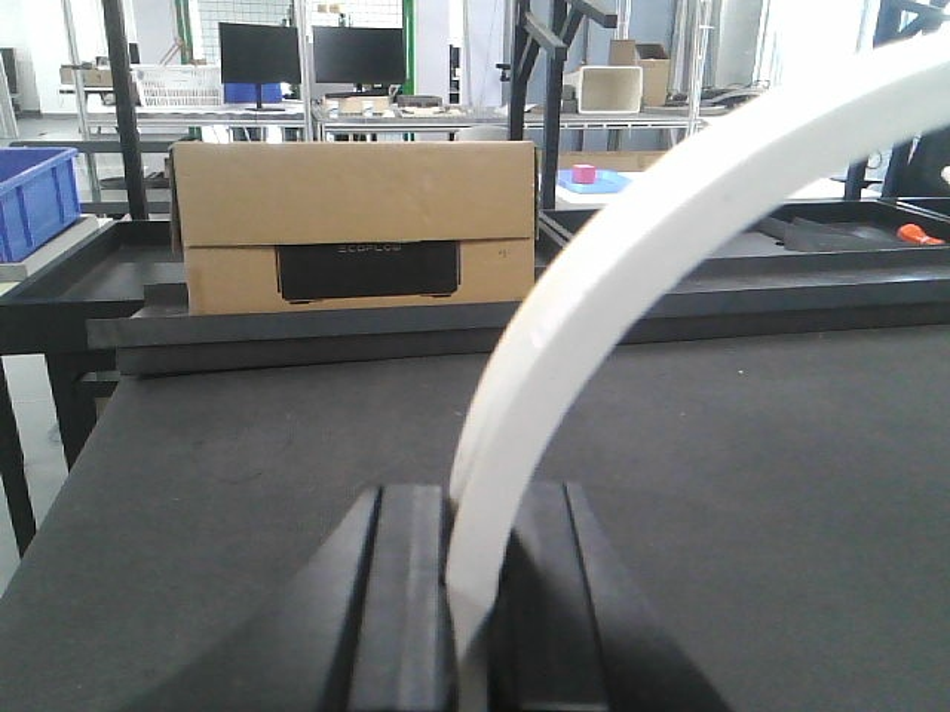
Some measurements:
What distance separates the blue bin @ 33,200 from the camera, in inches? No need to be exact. 57 in.
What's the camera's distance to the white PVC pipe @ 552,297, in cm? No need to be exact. 8 cm.
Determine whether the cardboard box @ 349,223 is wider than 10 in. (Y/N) N.
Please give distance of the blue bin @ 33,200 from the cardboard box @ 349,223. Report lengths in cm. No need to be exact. 88 cm.
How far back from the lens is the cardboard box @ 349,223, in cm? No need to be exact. 93 cm.
